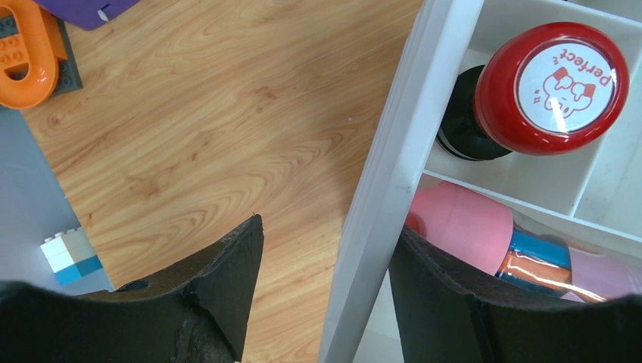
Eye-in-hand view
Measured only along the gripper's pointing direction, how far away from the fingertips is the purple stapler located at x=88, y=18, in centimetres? The purple stapler located at x=88, y=18 is 28.8 centimetres ahead.
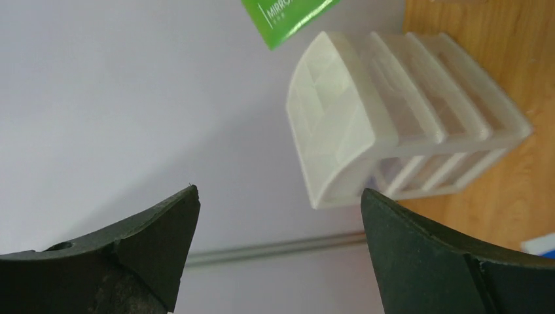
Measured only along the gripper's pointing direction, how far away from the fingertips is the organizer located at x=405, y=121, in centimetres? The organizer located at x=405, y=121 is 17.9 centimetres ahead.
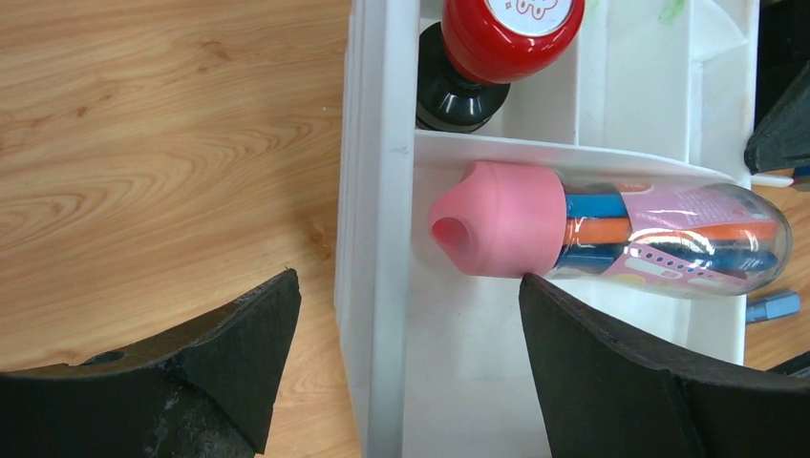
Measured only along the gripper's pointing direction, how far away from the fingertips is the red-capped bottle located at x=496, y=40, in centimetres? The red-capped bottle located at x=496, y=40 is 3.7 centimetres ahead.
